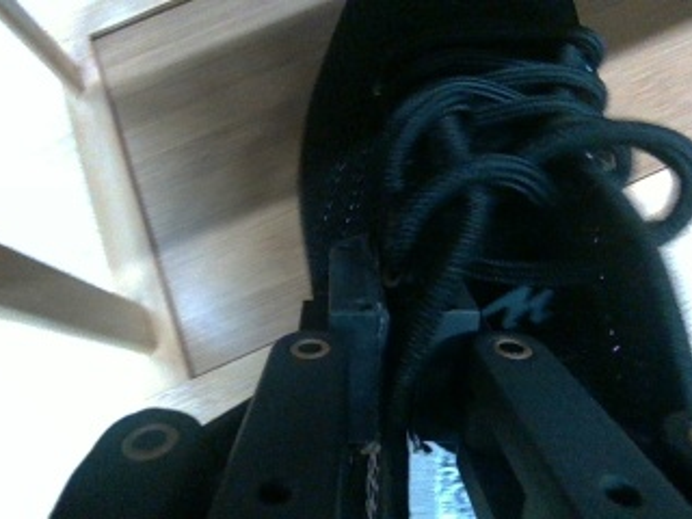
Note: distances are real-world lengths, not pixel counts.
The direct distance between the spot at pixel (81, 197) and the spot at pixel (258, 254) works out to 0.094 m.
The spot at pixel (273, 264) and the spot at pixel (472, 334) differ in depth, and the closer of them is the spot at pixel (472, 334).
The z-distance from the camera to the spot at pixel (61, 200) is 0.218 m.
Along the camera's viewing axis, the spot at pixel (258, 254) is 0.195 m out.
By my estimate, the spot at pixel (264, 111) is 0.218 m from the camera.
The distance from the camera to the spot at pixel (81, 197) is 0.217 m.
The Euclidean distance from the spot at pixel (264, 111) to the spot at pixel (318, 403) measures 0.182 m.
